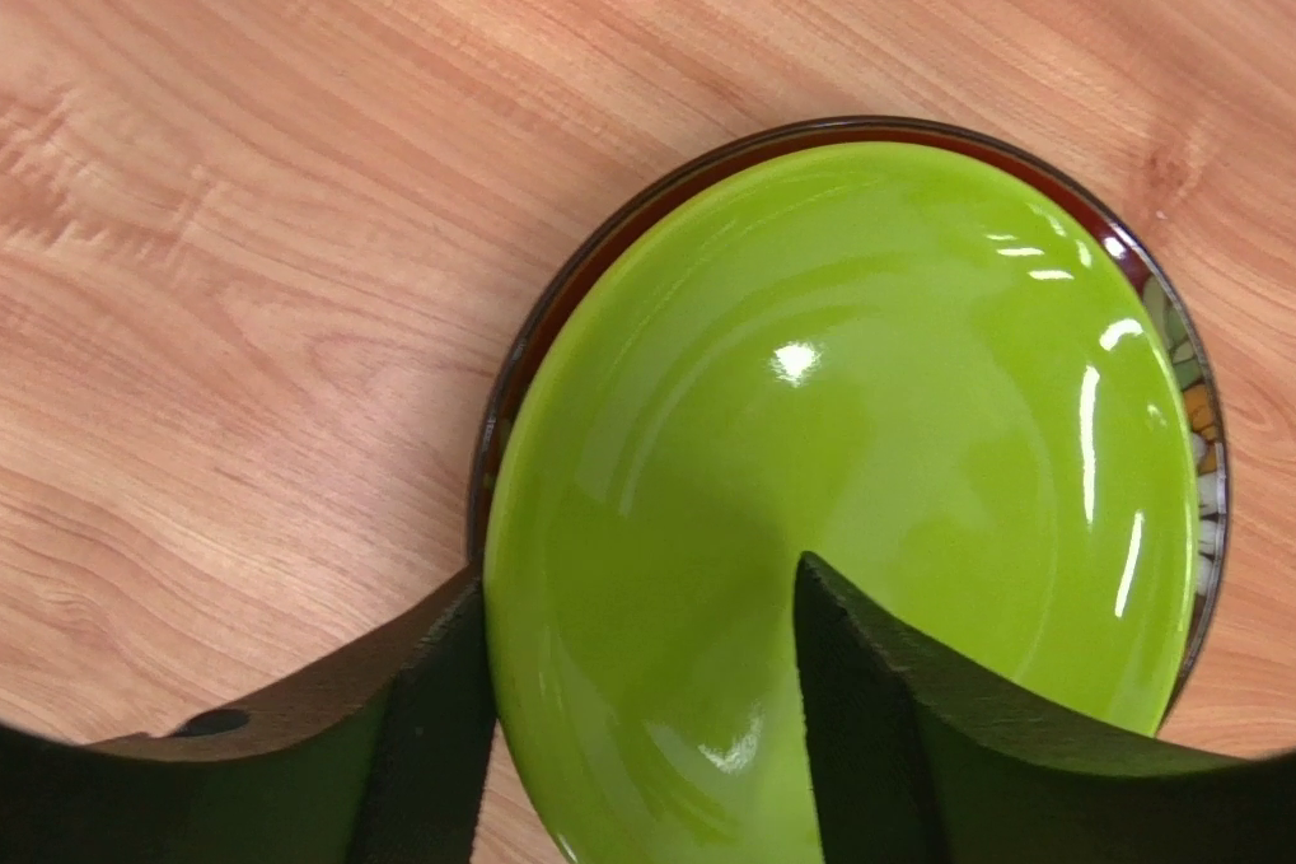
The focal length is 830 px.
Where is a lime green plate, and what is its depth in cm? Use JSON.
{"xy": [842, 498], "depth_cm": 15.0}
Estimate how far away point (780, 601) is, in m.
0.149
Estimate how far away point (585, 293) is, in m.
0.146
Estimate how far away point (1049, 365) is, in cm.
15.2
